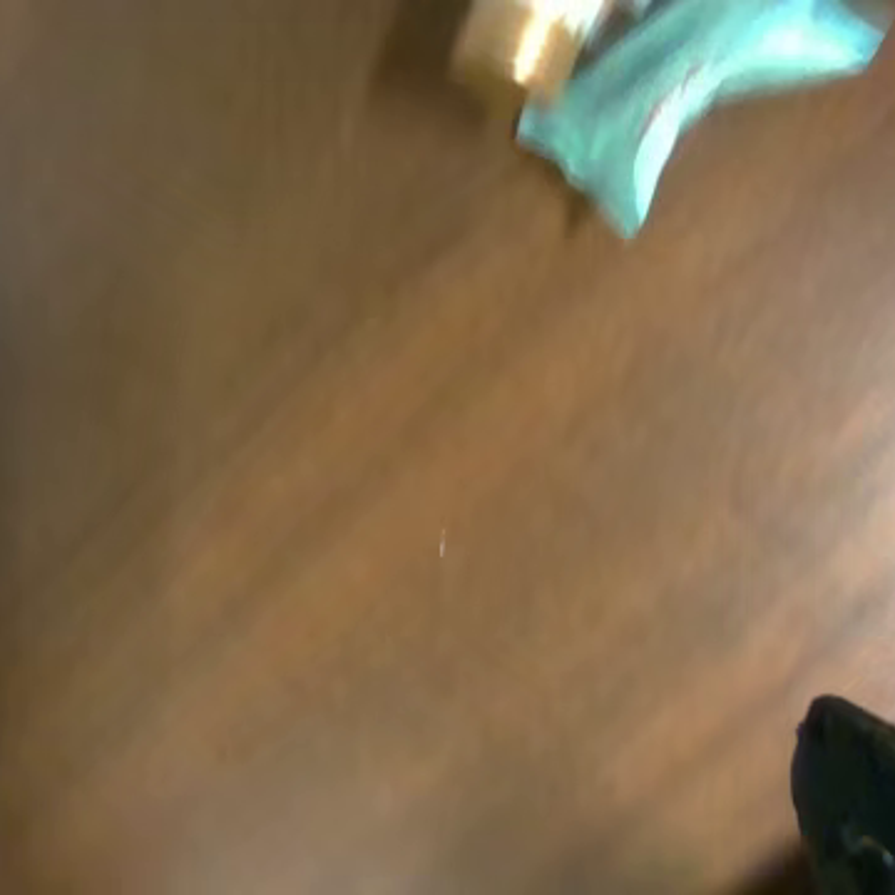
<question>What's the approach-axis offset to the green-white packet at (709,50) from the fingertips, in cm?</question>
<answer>31.0 cm</answer>
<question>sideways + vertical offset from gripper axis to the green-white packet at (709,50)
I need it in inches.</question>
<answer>Right 5.5 in, up 3.2 in</answer>
